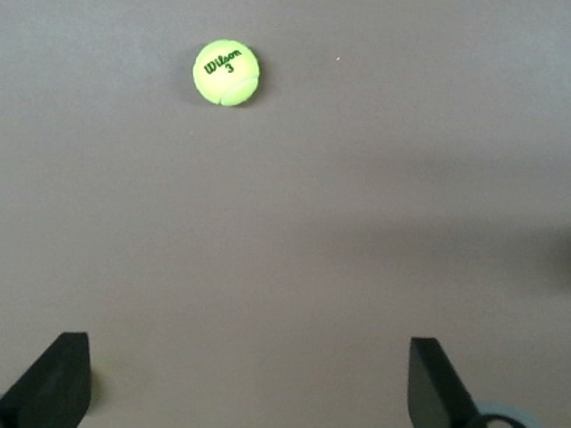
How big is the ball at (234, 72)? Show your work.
Actual size ~ 6.7 cm
Edge pixels: (193, 72), (259, 72)
Size in the image = 259 - 193 = 66 px
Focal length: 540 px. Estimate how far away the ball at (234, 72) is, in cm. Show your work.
Distance = focal length * actual size / size in the image = 540 * 6.7 / 66 = 54.8 cm
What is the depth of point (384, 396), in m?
0.661
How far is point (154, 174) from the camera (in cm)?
62.6
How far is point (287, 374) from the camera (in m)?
0.658
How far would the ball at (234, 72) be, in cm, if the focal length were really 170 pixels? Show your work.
Distance = focal length * actual size / size in the image = 170 * 6.7 / 66 = 17.3 cm
